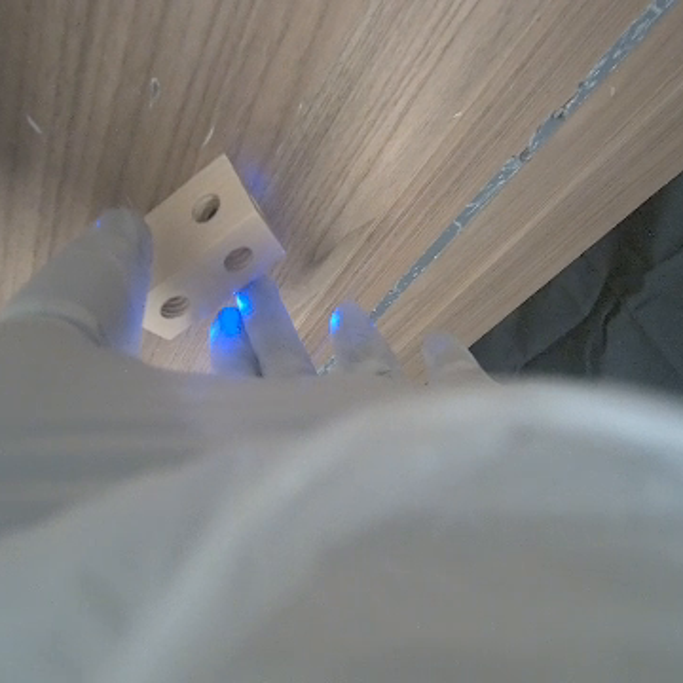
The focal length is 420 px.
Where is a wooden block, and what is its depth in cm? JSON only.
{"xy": [221, 249], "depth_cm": 15.0}
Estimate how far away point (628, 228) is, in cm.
42.3
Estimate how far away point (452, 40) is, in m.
0.16
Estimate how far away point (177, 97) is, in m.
0.13
